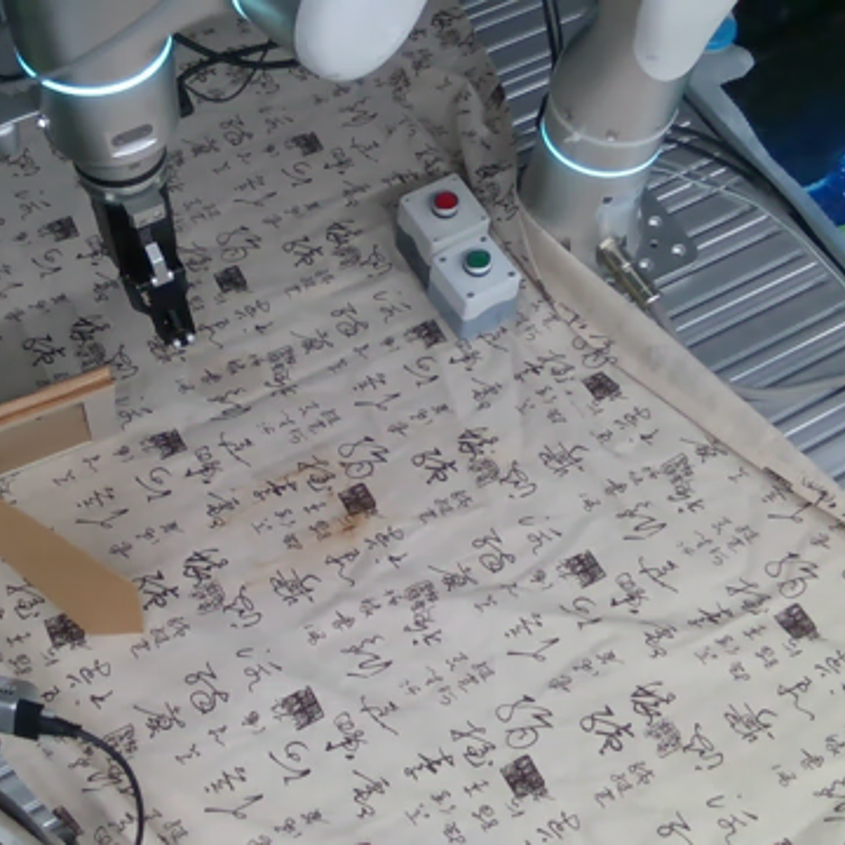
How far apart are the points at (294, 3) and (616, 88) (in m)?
0.468
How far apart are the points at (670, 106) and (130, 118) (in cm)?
55.9
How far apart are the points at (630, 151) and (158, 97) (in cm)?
53.1
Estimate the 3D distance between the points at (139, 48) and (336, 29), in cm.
13.2
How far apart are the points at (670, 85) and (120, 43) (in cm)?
55.5
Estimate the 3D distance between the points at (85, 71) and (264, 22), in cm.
11.4
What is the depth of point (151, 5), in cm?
65.7
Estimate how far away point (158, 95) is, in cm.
71.6
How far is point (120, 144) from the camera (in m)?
0.727
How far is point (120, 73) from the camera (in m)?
0.675
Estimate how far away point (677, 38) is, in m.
0.922
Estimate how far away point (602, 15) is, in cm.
94.7
